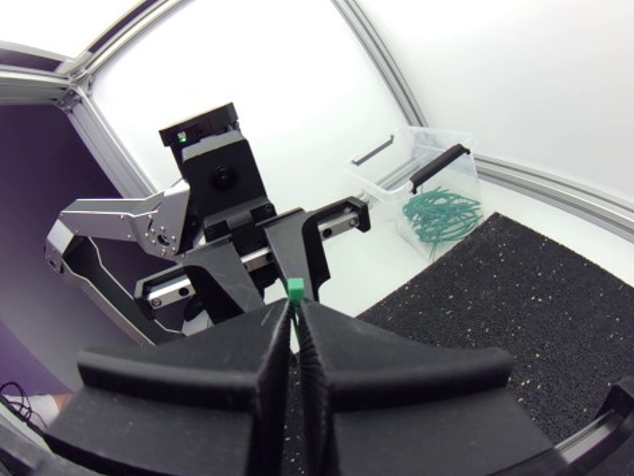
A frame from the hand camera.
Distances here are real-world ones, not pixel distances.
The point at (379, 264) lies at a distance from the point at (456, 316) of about 0.25 m.
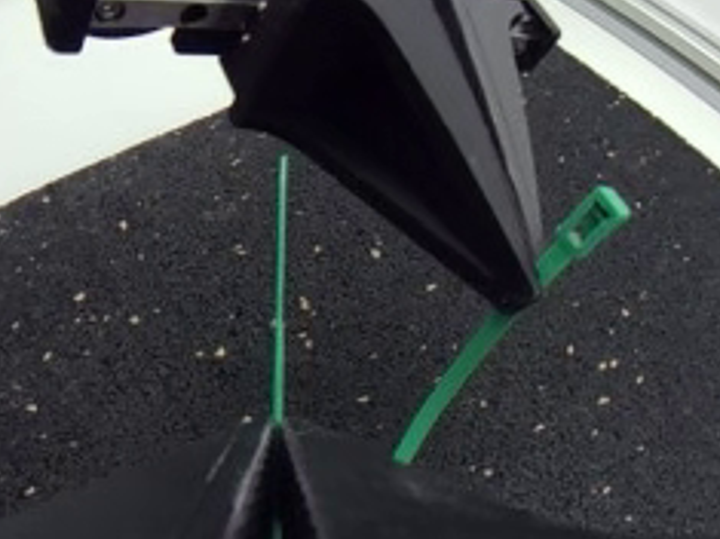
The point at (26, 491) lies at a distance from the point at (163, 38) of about 0.38 m.
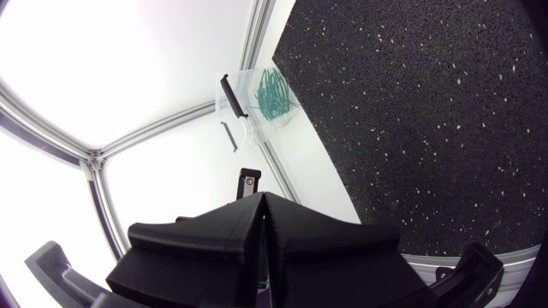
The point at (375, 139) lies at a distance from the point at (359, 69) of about 0.12 m.
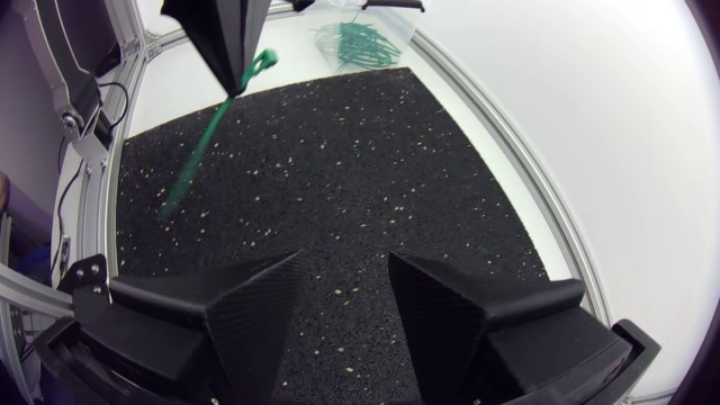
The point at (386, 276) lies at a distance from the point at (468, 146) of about 0.27 m.
